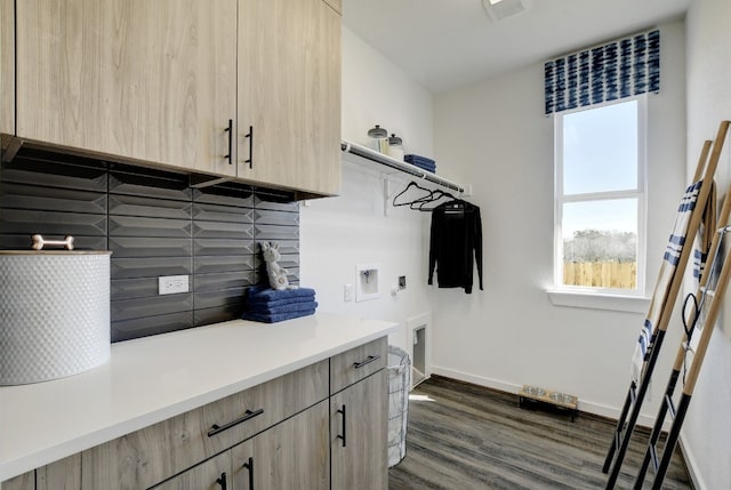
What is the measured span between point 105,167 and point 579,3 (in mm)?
2754

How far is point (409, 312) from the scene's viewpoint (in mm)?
3098

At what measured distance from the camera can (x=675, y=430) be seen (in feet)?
3.78

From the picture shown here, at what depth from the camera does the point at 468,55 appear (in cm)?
278

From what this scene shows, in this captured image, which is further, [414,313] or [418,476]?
[414,313]

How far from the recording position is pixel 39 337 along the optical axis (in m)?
0.87

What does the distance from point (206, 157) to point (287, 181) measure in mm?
359

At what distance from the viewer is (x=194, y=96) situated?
1.17 m

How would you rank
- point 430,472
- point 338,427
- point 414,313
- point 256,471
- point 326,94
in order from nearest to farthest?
1. point 256,471
2. point 338,427
3. point 326,94
4. point 430,472
5. point 414,313

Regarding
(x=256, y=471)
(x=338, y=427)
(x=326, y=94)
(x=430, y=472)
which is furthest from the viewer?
(x=430, y=472)

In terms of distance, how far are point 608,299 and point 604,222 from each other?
0.60m

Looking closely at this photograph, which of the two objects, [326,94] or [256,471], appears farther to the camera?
[326,94]

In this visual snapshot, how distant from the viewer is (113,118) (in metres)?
0.99

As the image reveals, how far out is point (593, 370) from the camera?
2.68m

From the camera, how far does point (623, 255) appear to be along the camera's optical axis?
8.55 ft

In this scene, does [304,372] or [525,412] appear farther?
[525,412]

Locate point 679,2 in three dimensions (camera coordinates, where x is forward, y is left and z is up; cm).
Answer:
(218, -197, 153)

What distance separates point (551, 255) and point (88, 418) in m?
3.02

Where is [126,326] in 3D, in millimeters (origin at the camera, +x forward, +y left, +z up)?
(1284, 886, -300)

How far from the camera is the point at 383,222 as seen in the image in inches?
111

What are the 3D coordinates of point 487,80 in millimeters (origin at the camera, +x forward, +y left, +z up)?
(3166, -1111, 1502)

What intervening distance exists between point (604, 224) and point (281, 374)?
2.73 m

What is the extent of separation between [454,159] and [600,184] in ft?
4.02
